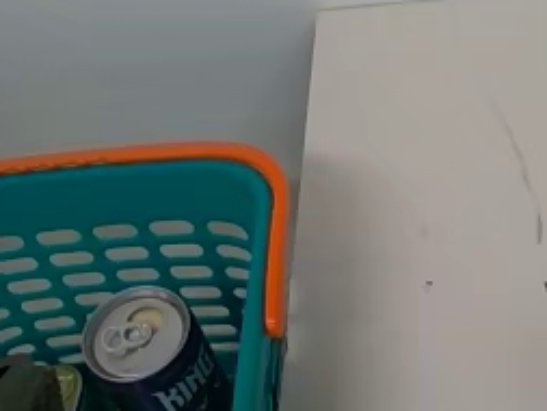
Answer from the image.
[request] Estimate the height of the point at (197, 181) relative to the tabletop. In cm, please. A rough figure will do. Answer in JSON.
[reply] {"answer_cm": 3}
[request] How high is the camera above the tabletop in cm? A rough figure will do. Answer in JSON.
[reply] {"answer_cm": 35}
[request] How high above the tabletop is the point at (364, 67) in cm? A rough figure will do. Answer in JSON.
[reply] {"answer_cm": 0}
